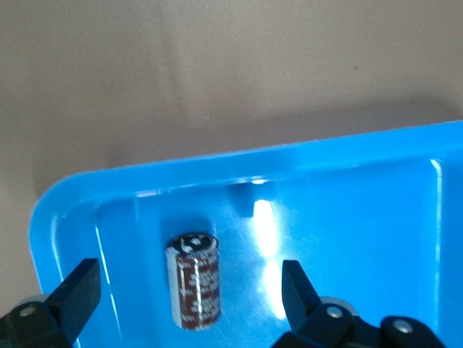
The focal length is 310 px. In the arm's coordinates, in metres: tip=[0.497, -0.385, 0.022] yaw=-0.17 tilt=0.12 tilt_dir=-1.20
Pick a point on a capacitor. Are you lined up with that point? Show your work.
Capacitor: at (190, 252)
Where the gripper would land: (191, 274)
Offset right in the image ≈ 0.000 m
Offset up in the image ≈ 0.011 m
Image right, in the arm's axes = (cos(yaw), sin(yaw)) = (cos(-0.17), sin(-0.17)) = (0.986, -0.169)
Image up, in the arm's axes = (-sin(yaw), cos(yaw)) = (0.169, 0.986)
Move = offset right × image right + offset up × image up = 0.000 × (0.986, -0.169) + 0.011 × (0.169, 0.986) = (0.002, 0.011) m
Target = tip + move = (0.497, -0.385) + (0.002, 0.011) = (0.499, -0.374) m
Distance to move = √(0.002² + 0.011²) = 0.011 m
Lined up (within 0.02 m)? 0.011 < 0.02, so yes
